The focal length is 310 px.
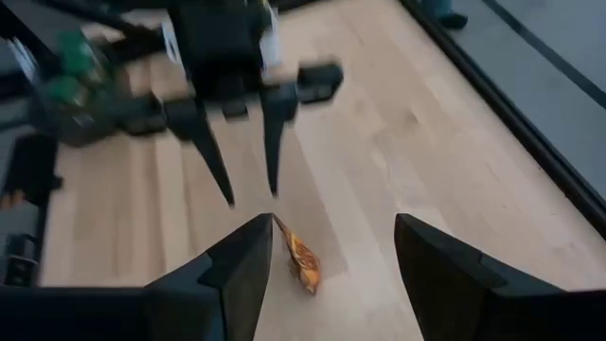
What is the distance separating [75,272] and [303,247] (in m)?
0.33

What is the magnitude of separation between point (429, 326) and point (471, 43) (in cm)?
201.2

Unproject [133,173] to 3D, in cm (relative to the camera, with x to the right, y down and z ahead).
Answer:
(-28.0, 0.4, 50.5)

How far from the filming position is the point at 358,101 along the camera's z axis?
518 millimetres

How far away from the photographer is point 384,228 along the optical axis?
40.6cm

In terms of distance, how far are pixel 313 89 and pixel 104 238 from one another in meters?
0.40

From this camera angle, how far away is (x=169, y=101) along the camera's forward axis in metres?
0.23

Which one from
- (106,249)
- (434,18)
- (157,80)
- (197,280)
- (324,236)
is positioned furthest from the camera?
(157,80)

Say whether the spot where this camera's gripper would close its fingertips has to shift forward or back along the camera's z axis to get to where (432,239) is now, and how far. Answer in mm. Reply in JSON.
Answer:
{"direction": "back", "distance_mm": 25}

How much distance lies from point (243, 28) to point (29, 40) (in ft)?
2.05

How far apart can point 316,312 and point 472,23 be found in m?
2.01

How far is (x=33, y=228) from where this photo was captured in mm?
479

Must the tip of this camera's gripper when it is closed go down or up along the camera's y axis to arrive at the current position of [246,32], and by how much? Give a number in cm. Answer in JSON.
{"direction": "up", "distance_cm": 10.5}

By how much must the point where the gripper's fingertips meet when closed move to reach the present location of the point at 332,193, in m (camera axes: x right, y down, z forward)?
(0.031, 0.013, 0.332)

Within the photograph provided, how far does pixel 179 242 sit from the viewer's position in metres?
0.43

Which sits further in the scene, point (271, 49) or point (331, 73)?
point (271, 49)

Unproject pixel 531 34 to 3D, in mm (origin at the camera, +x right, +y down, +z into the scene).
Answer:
(1258, -757, 1685)

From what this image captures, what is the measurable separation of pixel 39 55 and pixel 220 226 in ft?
1.67

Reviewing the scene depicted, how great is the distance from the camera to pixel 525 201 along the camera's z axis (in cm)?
39.9

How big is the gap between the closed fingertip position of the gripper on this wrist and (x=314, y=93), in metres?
0.18

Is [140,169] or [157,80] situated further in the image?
[157,80]

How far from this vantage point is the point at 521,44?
1.65m

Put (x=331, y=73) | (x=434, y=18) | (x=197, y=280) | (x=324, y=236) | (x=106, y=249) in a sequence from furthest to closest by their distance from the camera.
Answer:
1. (x=434, y=18)
2. (x=106, y=249)
3. (x=324, y=236)
4. (x=331, y=73)
5. (x=197, y=280)

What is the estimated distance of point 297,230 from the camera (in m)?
0.42

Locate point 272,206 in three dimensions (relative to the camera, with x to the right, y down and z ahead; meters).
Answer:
(-0.046, 0.051, 0.443)

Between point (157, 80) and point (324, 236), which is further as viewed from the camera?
point (157, 80)

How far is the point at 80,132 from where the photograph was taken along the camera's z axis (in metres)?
0.52
